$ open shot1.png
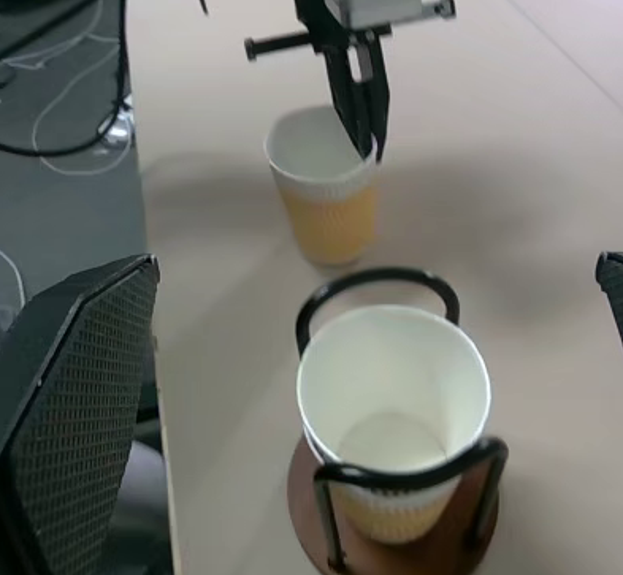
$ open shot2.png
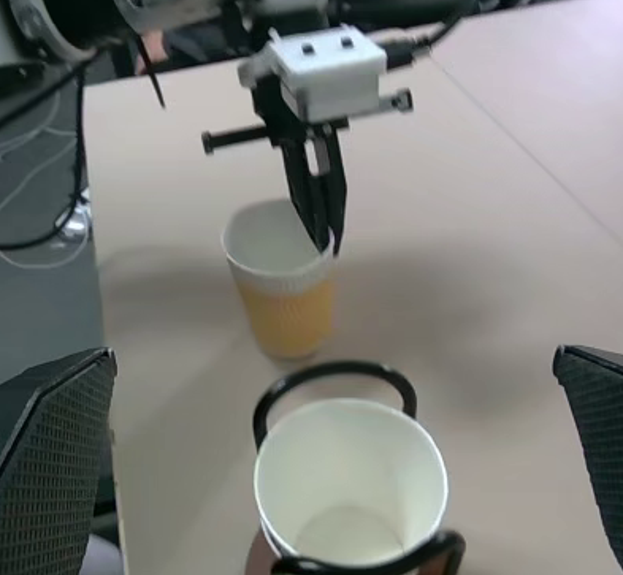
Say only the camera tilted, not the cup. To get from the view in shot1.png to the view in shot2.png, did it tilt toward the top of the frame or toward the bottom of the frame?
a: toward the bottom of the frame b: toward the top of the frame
b
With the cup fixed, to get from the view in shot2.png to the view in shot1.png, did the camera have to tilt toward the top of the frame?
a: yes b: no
b
